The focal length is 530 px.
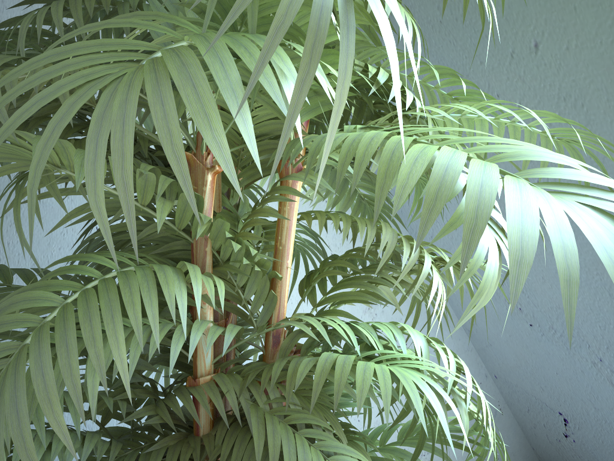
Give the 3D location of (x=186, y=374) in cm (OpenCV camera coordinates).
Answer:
(-18, 22, 81)

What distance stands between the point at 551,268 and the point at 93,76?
5.08ft

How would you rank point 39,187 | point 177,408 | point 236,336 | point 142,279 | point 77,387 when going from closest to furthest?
point 77,387 < point 142,279 < point 39,187 < point 177,408 < point 236,336

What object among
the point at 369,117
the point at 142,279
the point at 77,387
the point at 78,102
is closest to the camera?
the point at 78,102

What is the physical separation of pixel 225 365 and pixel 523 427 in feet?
7.00

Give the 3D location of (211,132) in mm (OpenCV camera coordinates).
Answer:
(-47, -48, 260)

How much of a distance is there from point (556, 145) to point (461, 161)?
0.54 metres

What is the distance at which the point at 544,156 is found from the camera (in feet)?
1.11

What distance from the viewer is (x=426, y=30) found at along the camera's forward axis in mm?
1378

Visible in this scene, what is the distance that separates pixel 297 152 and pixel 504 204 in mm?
1253

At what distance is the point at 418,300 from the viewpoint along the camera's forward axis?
934 millimetres

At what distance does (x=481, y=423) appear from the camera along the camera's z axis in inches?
24.6

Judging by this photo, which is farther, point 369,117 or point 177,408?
point 369,117

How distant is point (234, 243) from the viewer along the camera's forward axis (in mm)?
557

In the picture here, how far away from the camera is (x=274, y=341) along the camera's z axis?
651mm

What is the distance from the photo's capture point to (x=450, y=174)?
0.32 metres

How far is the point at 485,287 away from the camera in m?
0.41

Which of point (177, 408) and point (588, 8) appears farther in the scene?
point (588, 8)

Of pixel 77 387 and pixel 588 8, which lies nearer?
pixel 77 387

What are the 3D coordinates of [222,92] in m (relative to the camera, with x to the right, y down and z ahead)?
(-0.04, -0.07, 0.28)

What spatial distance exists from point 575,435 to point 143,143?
209 centimetres

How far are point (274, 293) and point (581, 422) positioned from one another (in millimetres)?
1830

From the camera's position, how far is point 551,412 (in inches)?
81.9
